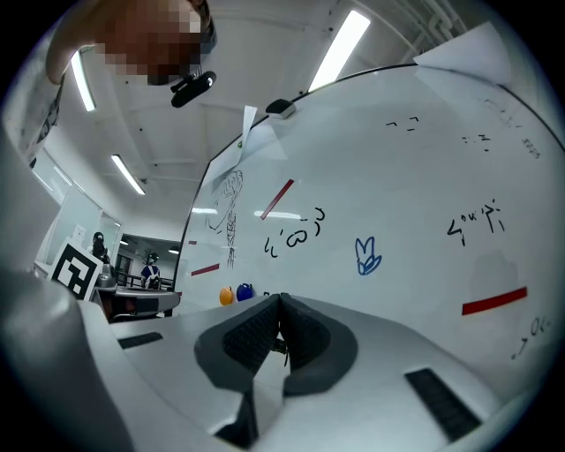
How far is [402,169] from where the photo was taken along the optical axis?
4.70 inches

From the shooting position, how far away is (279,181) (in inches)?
8.86

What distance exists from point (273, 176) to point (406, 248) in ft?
0.74

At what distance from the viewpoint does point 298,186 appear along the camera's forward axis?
19.6 cm

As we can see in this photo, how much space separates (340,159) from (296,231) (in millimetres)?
124

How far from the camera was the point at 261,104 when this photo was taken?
68.68 inches

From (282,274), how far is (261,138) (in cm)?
37.1

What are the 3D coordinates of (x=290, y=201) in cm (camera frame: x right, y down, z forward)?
(1.1, -3.7, 19.5)

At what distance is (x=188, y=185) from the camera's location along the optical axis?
339.5 cm

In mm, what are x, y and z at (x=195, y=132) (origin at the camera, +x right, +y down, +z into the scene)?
(-1717, -1853, 2017)

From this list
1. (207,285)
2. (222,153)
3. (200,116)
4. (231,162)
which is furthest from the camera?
(200,116)

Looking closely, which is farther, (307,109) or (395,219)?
(307,109)

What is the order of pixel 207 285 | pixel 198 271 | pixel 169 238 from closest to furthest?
pixel 207 285, pixel 198 271, pixel 169 238

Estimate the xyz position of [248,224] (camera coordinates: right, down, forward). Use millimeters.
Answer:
(-60, -4, 227)

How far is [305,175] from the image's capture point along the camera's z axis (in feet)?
0.65

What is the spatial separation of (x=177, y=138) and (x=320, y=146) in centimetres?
331.2

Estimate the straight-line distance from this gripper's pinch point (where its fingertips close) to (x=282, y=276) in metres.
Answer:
0.05

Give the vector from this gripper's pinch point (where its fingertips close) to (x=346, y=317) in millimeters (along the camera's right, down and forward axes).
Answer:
(46, 3, -38)

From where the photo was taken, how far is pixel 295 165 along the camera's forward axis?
21.8cm

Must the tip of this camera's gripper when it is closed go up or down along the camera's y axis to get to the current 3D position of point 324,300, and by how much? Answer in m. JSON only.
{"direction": "down", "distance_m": 0.022}

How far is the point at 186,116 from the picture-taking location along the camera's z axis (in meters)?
1.69

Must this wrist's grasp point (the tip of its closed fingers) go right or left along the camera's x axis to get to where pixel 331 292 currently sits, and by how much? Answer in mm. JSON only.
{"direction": "right", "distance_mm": 56}

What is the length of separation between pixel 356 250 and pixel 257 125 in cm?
50.9

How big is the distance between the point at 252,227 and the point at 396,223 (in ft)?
0.65

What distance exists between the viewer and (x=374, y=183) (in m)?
0.14

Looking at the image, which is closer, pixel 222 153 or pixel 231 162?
pixel 231 162

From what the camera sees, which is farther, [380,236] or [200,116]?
[200,116]
